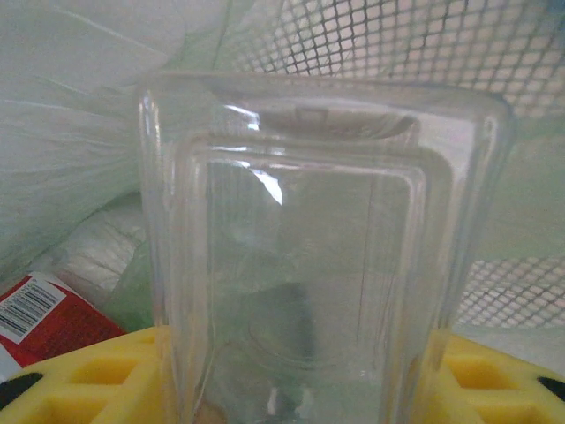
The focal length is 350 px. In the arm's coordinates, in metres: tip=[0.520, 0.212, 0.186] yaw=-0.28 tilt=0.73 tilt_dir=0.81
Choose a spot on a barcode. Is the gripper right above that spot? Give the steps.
Barcode: at (35, 309)
Spot straight below the gripper: (194, 294)
Error right in the image: about -0.086 m
Error up in the image: about -0.004 m
Image right, in the arm's axes = (cos(yaw), sin(yaw)) = (cos(-0.28), sin(-0.28)) = (0.961, -0.276)
Image up, in the arm's axes = (-sin(yaw), cos(yaw)) = (0.276, 0.961)
Move = error right * image right + error up * image up = -0.086 * (0.961, -0.276) + (-0.004) * (0.276, 0.961) = (-0.084, 0.020) m
New position = tip + move = (0.520, 0.212) + (-0.084, 0.020) = (0.436, 0.232) m
Length of the move = sqrt((-0.084)^2 + 0.020^2) = 0.086 m
Lined up (within 0.02 m)? 0.086 >= 0.02, so no
